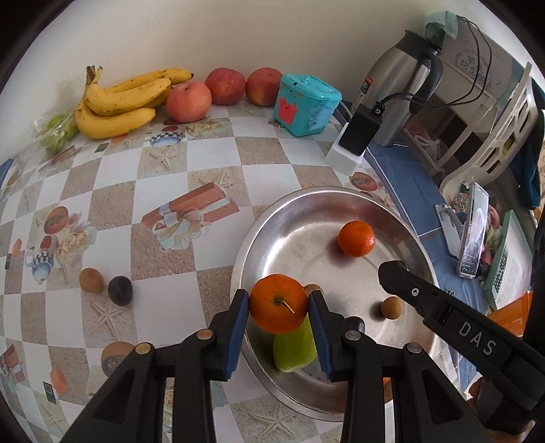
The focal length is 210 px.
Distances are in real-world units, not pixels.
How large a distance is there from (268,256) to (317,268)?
5.3cm

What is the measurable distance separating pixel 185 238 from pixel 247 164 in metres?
0.123

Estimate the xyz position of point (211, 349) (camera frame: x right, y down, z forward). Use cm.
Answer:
(-2.6, 4.3, 7.3)

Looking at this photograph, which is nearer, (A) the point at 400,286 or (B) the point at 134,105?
(A) the point at 400,286

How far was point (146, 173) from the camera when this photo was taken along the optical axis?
21.5cm

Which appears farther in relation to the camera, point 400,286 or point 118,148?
point 118,148

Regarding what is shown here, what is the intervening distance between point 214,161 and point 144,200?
0.328 feet

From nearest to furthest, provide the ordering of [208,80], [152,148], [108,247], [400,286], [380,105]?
[400,286] → [108,247] → [380,105] → [152,148] → [208,80]

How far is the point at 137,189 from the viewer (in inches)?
8.00

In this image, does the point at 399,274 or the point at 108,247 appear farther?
the point at 108,247

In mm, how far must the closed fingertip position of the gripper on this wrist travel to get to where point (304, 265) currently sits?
85

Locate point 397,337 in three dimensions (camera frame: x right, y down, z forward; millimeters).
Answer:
(140, 112, 193)

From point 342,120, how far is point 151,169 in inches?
15.04

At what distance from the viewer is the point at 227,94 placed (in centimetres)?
28.9

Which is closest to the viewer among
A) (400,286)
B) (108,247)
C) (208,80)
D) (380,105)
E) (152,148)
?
(400,286)

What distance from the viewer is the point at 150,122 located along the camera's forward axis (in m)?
0.261

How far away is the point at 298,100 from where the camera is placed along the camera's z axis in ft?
0.830

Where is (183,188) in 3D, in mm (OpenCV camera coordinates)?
(-106, -59, 218)

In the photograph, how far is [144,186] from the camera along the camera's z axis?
0.207m

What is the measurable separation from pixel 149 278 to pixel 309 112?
0.295 metres

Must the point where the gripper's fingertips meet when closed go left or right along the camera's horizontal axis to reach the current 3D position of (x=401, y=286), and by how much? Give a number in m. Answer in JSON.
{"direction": "right", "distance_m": 0.086}

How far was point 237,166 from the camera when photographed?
248mm

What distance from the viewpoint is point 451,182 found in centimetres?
35.6

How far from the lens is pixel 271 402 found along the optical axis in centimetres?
14.3

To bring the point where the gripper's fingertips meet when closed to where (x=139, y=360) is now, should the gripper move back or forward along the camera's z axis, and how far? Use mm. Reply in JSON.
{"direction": "back", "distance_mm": 73}

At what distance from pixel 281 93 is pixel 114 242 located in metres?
0.306

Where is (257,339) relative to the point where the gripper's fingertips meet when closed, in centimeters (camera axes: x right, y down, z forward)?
(-1.5, 4.3, 2.0)
